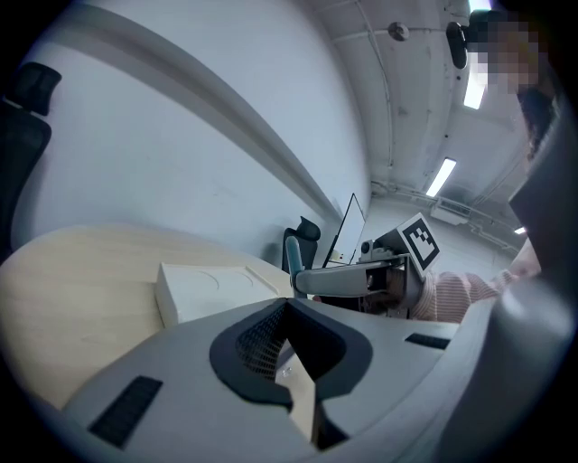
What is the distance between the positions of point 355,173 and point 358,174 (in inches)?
7.28

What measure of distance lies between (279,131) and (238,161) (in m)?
0.303

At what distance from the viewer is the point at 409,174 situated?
2298 millimetres

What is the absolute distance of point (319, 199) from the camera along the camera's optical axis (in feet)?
5.113

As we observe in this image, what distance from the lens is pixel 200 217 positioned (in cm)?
69.1

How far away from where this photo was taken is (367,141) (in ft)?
6.731

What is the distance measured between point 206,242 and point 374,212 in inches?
158.41

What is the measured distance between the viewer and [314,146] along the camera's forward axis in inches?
39.66

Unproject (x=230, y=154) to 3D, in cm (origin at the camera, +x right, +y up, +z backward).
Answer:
(-32.3, 42.5, -69.7)

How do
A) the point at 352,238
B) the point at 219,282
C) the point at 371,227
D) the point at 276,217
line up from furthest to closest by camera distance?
the point at 371,227
the point at 352,238
the point at 276,217
the point at 219,282

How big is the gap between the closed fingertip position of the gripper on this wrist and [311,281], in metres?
0.034

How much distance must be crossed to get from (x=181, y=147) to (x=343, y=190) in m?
1.750

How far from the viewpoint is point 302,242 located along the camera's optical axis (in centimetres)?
121.5

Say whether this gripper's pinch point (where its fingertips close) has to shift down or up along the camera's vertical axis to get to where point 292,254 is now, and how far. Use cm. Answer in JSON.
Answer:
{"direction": "up", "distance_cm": 2.3}

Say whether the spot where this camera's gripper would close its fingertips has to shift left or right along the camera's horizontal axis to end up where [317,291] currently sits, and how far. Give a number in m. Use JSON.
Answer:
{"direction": "right", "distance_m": 0.024}

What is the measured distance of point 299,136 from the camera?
2.784 ft

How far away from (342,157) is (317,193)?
0.582 metres

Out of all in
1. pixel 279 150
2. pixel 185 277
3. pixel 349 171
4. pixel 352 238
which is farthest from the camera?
pixel 352 238

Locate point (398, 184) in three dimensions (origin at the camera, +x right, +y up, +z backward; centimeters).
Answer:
(269.4, 104.3, -267.1)

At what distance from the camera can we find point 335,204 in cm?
163.5

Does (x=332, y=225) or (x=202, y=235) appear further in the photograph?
(x=332, y=225)

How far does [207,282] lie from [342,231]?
1.547 meters

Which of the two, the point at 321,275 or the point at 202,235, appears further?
the point at 202,235

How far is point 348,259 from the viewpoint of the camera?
84.16 inches

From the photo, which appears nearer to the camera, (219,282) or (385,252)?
(385,252)

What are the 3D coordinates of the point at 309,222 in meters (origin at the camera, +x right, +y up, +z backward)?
(0.205, 0.048, -1.240)

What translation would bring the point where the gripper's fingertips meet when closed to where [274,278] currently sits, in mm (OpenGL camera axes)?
(-68, -185, -505)
